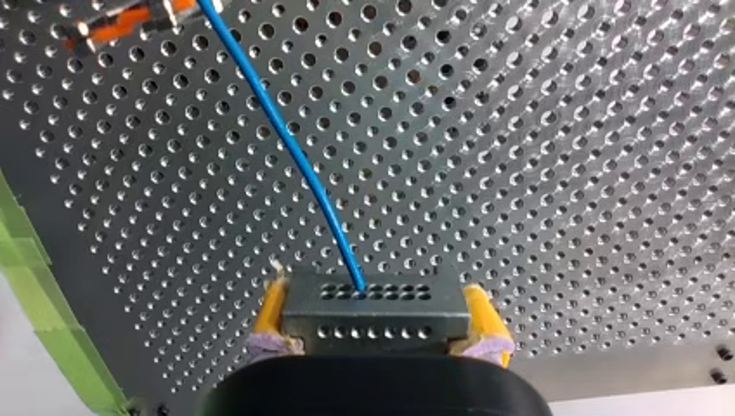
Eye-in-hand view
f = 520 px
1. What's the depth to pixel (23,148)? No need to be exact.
347 mm.
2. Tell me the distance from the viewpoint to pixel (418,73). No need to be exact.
317 mm.
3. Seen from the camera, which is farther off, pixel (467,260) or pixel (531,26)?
Pixel (467,260).
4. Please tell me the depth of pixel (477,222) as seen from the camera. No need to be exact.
374 mm.
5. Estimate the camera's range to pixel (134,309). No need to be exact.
424 mm.
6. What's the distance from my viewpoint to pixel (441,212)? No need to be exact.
369 mm.
